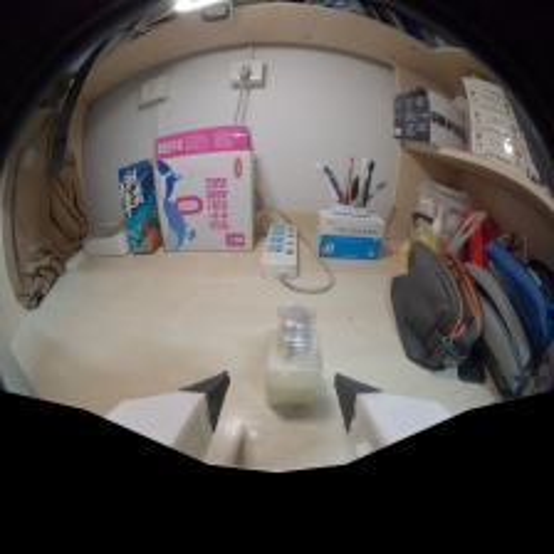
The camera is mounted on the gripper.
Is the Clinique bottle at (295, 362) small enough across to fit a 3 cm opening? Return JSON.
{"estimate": false}
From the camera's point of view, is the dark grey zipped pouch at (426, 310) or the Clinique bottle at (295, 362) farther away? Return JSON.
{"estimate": "dark grey zipped pouch"}
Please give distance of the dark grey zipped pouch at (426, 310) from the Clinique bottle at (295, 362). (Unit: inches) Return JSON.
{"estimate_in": 7.4}
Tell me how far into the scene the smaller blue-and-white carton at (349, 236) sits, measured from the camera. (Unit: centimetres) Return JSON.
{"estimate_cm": 44.1}
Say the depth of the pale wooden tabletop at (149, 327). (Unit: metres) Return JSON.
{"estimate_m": 0.278}
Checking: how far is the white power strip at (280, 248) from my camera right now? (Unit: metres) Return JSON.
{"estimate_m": 0.430}
